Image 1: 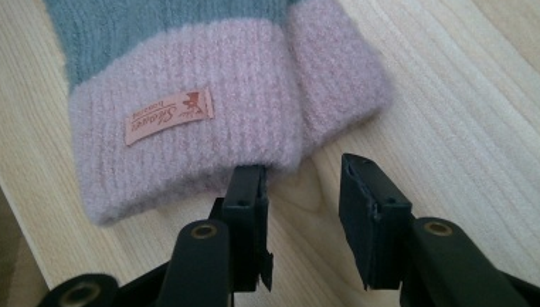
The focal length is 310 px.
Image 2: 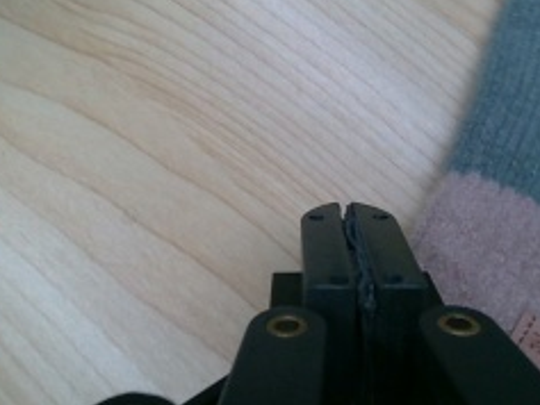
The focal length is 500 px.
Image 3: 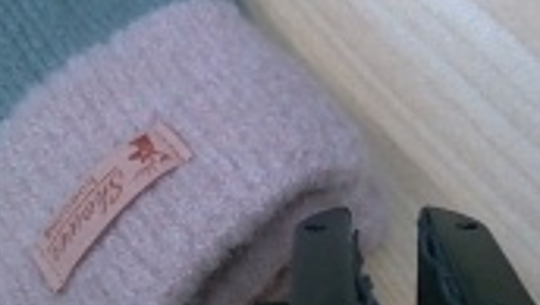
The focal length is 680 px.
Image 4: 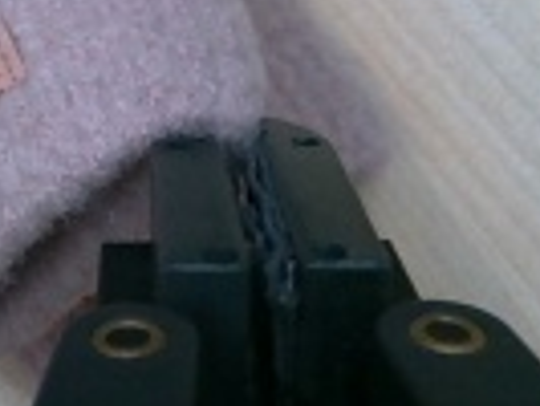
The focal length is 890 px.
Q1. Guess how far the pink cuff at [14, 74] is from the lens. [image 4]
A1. about 4.4 inches

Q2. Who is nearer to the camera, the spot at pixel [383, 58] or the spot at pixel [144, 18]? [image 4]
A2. the spot at pixel [144, 18]

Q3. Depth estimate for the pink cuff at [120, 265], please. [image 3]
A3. about 5.0 inches

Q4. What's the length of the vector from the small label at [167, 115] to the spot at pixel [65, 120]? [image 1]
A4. about 2.4 inches

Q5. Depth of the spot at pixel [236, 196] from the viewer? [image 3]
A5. about 4.9 inches

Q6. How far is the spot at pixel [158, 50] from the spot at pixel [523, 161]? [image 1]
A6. about 5.8 inches

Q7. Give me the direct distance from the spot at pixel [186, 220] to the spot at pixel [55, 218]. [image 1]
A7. about 2.4 inches

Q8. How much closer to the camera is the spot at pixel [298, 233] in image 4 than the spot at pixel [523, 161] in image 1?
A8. 1.2 inches

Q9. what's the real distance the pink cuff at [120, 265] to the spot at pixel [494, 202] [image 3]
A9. about 3.1 inches

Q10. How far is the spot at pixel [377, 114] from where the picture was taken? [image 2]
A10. about 5.1 inches

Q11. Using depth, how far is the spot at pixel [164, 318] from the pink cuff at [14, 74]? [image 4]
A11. about 2.1 inches

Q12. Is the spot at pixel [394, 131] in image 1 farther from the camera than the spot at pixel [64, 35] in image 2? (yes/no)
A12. no

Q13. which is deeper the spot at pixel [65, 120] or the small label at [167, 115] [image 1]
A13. the spot at pixel [65, 120]

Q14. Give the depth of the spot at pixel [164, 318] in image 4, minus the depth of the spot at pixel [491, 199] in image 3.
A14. -2.8 inches

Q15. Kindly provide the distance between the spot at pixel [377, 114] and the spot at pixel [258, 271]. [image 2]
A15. about 2.0 inches

